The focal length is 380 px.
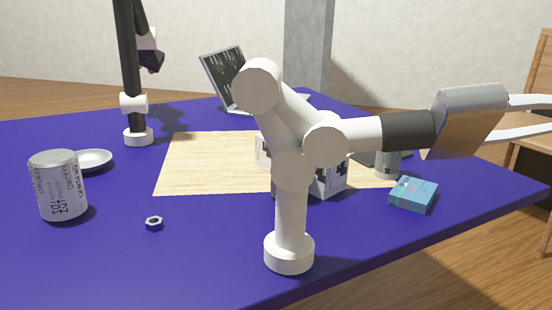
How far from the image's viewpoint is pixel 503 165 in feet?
6.464

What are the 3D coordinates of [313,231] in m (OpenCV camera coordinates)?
(0.064, 0.131, 0.648)

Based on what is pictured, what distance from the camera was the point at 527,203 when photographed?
2.603 ft

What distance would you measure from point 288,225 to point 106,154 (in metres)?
0.546

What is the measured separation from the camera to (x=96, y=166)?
2.648ft

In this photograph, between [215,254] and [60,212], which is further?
[60,212]

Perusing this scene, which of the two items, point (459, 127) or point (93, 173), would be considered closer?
point (459, 127)

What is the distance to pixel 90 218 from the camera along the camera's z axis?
668 millimetres

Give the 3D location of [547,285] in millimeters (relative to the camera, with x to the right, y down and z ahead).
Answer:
(1005, 484, 1407)

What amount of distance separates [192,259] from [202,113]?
0.724 meters

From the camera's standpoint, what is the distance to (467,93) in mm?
412

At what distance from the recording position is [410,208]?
71.4 cm

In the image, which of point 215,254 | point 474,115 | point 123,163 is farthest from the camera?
point 123,163

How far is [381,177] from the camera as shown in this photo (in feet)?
2.728

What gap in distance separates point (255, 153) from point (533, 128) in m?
0.530

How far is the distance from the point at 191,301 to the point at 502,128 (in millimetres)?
1581

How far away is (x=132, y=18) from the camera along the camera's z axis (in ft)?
2.856
